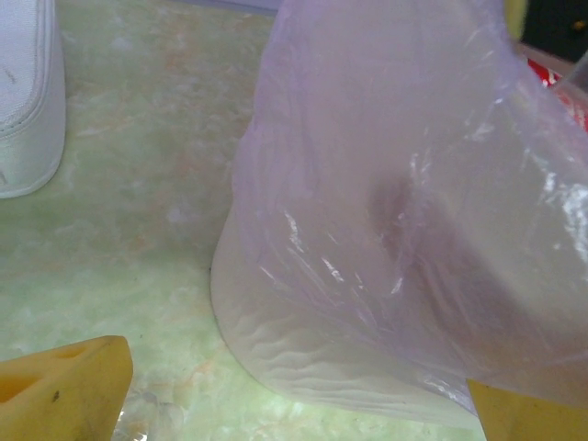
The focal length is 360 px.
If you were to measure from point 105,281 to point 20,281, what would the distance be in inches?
2.27

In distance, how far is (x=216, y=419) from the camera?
0.284 m

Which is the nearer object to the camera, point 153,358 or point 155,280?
point 153,358

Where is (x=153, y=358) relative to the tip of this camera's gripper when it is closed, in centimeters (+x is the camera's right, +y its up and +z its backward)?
(-11.2, -8.0, -19.0)

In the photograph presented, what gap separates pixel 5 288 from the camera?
265 mm

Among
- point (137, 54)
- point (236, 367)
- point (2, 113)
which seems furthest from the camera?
point (137, 54)

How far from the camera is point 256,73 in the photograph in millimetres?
468

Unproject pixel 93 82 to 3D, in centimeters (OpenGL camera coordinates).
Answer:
(-20.6, 14.2, -36.7)

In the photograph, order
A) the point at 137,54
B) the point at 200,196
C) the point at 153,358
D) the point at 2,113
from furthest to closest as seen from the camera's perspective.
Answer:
the point at 137,54
the point at 200,196
the point at 153,358
the point at 2,113

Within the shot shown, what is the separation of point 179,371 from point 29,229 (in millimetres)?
167

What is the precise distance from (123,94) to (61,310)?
8.89 inches

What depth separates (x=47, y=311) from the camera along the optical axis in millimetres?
270

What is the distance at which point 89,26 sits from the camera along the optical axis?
1.296ft

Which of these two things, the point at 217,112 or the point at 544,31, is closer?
the point at 544,31

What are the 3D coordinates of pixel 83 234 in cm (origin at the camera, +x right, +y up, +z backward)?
(-17.8, -1.2, -30.3)

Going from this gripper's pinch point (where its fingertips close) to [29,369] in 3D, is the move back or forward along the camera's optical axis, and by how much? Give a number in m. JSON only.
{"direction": "back", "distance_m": 0.025}

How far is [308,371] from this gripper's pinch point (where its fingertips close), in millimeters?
129

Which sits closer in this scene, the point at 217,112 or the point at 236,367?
the point at 236,367

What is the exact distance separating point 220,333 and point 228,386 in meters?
0.043

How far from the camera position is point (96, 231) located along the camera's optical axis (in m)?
0.307

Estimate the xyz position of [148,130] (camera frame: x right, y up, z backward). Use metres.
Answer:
(-0.150, 0.093, -0.369)

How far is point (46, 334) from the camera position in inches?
10.38

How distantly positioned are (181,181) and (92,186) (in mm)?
79

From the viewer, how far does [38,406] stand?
61 millimetres

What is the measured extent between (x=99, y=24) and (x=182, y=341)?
14.14 inches

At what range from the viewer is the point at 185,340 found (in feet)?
0.984

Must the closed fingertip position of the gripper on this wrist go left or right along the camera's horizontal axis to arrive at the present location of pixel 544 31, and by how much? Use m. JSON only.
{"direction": "right", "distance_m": 0.084}
